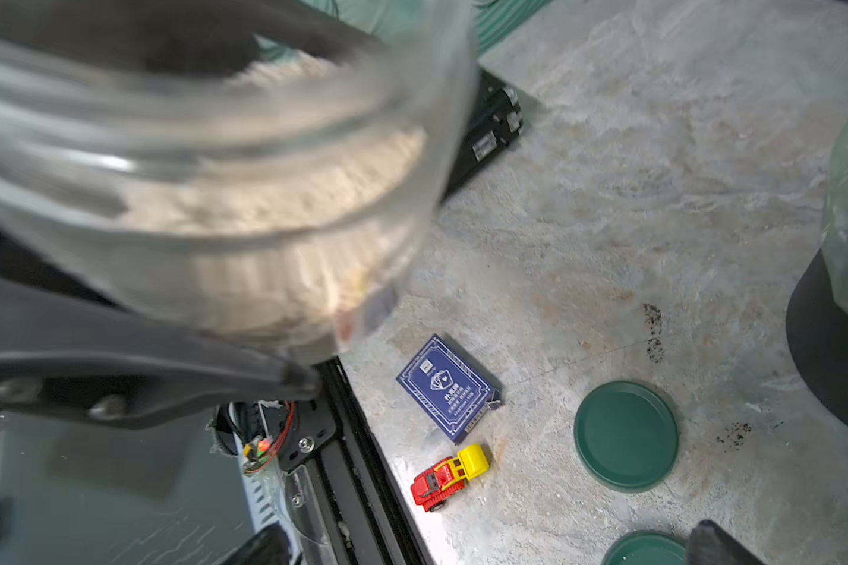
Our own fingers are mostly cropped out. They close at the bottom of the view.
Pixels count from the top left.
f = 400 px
- the dark green round lid @ (x=626, y=432) forward distance from tips along the approach axis: 19 cm
- the dark green round lid @ (x=626, y=432) left/right of gripper: right
